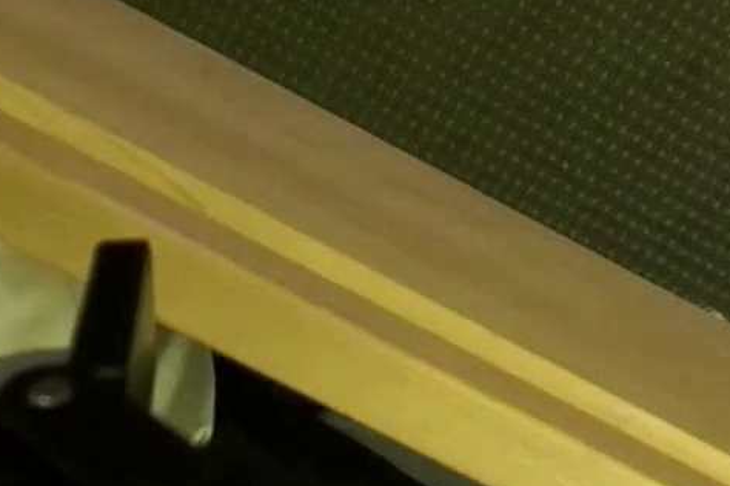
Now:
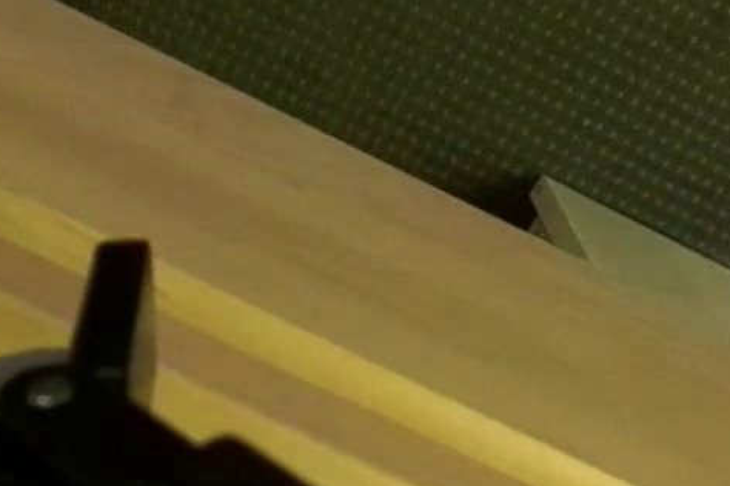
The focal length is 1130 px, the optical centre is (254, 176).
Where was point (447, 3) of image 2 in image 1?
[432, 47]
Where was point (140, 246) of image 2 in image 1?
on the gripper
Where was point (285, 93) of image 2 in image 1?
hidden
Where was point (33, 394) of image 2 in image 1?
on the gripper
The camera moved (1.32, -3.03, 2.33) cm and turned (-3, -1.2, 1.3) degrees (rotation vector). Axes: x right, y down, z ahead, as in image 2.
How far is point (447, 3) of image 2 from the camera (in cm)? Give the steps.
Same point in image 1: (432, 47)
Lens distortion: small
With the camera's turn undone = (432, 47) rotated by (3, 1.2, -1.3) degrees = (454, -18)
Shift in y = -18 - 3 = -21 px
Pixels from centre = -18 - 176 = -194 px
Depth = (focal length * move down - pixels from centre * move ahead) / shift = (1130 * (-3.03) - (-194) * 2.33) / (-21) = (-3423.9 - (-452.02)) / (-21) = -2971.88 / (-21) = 141.5 cm
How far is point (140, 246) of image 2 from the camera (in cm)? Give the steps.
Same point in image 1: it moves with the camera, so can't triangulate
Depth: about 15.1 cm
